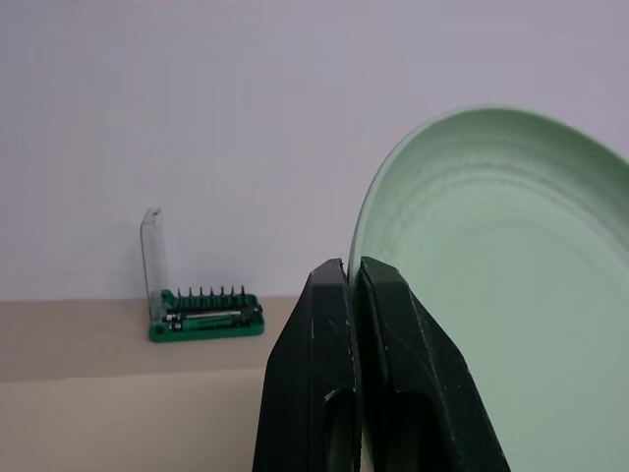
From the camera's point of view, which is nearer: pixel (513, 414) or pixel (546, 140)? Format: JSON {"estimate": "pixel (513, 414)"}
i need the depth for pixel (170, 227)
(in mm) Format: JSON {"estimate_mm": 576}
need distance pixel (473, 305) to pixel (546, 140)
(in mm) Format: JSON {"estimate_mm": 86}
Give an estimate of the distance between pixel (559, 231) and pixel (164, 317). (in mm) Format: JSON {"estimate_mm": 485}
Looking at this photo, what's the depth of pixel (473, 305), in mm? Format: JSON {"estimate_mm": 132}
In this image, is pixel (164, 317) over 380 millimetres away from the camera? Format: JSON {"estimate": true}
